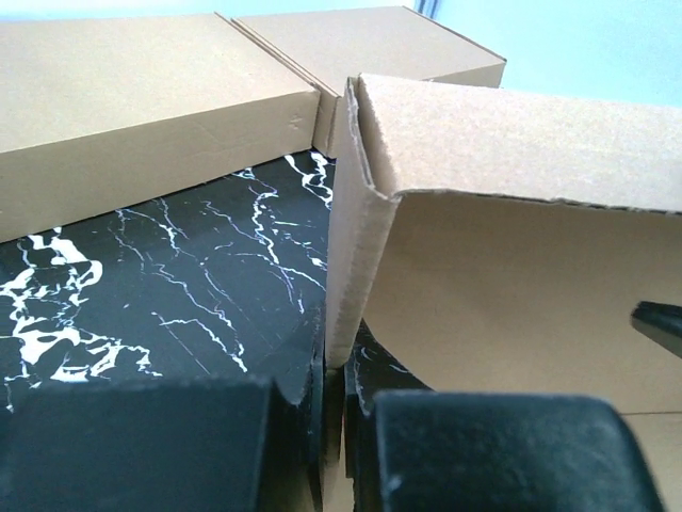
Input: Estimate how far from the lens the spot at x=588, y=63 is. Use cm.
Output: Approximately 55.7 centimeters
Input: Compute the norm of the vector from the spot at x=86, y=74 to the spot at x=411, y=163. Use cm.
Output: Approximately 33.3 centimeters
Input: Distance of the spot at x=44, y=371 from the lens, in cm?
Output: Approximately 21.8 centimeters
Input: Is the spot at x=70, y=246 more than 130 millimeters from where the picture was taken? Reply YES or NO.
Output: YES
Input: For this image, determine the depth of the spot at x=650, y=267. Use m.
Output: Approximately 0.161 meters
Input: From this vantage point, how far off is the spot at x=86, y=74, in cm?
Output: Approximately 30.6 centimeters
